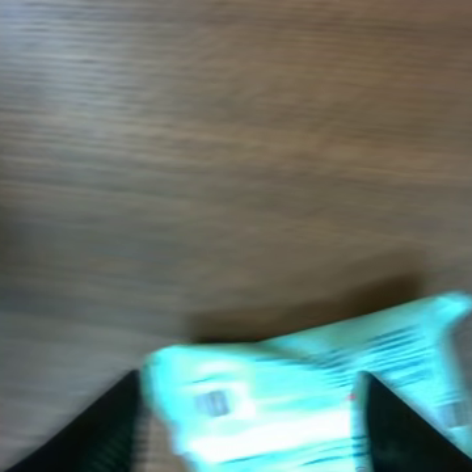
With depth held fixed, what translation aligns the gripper with the green packet at (253, 401)? Give it in centimeters.
0.1 centimetres to the right and 5.5 centimetres down.

What forward advance puts the fingertips level with the green packet at (253, 401)? Give it in centimeters.
5.0 centimetres.

